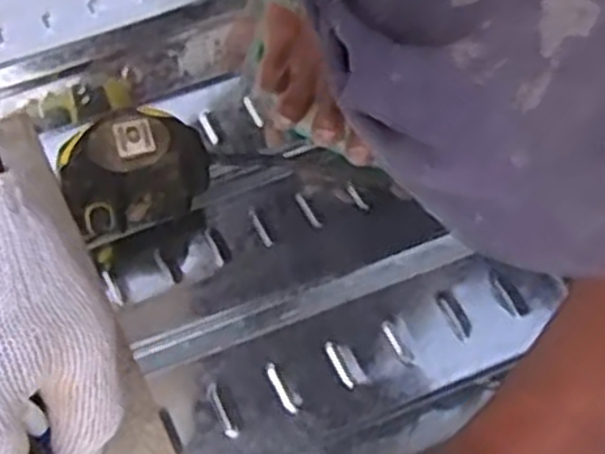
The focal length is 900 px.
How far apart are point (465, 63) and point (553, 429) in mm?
179

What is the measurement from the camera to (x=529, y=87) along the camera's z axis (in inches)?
8.54

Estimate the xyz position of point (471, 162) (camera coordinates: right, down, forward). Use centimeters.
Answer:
(4.0, -1.6, 23.2)

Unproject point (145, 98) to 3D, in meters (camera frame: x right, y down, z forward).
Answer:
(-0.109, -0.089, 0.609)

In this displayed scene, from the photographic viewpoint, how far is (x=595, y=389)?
0.34 meters

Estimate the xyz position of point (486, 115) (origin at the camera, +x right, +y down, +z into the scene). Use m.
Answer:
(0.042, -0.027, 0.224)

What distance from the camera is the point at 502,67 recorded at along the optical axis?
217mm

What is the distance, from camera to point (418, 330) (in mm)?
508

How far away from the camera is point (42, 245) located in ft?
0.99

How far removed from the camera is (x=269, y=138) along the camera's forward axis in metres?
0.62

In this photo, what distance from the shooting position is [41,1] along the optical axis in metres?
0.58

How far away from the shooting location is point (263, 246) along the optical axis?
570mm

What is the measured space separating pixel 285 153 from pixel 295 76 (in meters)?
0.05

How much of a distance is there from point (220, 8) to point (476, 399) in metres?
0.31

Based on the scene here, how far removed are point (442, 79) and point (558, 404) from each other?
0.17m

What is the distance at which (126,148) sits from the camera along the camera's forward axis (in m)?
0.53
